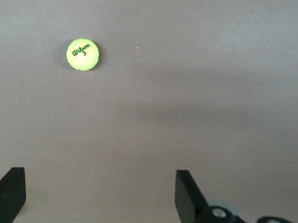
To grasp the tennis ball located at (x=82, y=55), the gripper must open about 71 millimeters.
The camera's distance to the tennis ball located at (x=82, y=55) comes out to 528 millimeters.
